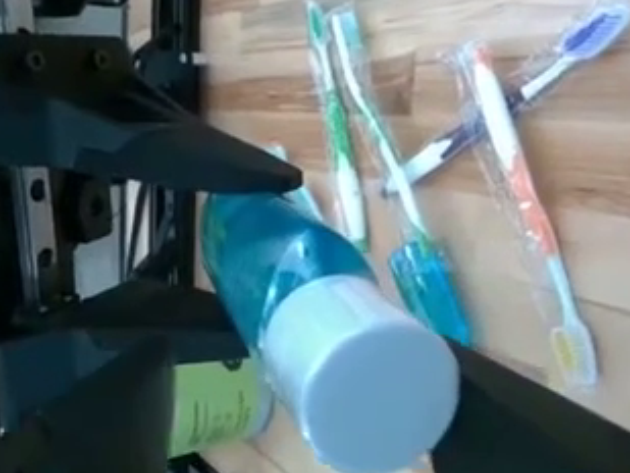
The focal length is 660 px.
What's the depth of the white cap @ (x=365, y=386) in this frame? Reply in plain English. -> 3.4 inches, roughly.
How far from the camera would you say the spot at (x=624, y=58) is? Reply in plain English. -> Somewhere near 12.9 inches.
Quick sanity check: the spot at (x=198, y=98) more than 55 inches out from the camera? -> nope
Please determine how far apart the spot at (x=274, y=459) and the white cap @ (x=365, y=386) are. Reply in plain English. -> The distance is about 20.9 inches.
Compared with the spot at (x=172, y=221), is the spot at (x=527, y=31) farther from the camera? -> nope
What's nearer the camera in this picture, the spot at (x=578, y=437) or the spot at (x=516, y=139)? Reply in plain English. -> The spot at (x=578, y=437) is closer.
